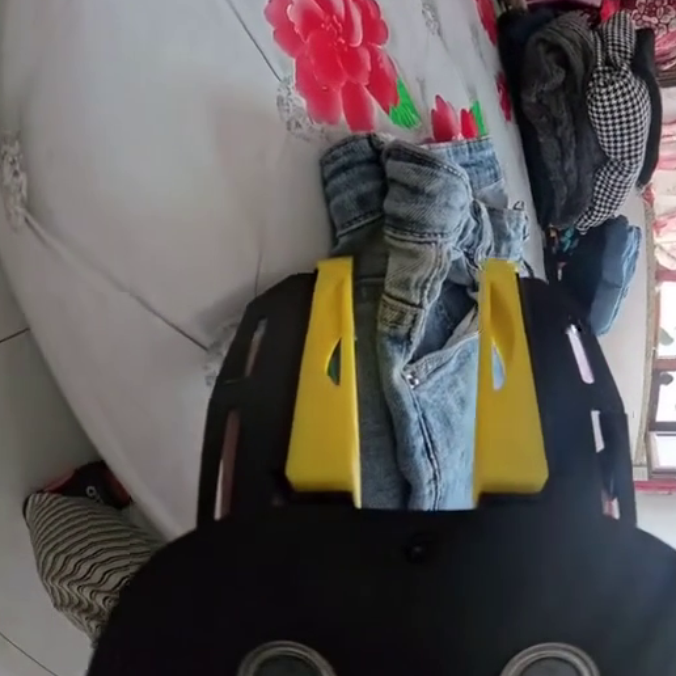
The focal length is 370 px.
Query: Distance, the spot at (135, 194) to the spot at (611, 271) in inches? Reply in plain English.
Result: I'd say 35.7 in.
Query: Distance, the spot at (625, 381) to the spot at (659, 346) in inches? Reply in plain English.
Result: I'd say 15.1 in.
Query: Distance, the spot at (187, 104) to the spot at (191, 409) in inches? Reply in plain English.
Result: I'd say 4.7 in.
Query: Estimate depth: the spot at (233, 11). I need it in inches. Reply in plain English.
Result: Around 4.9 in.
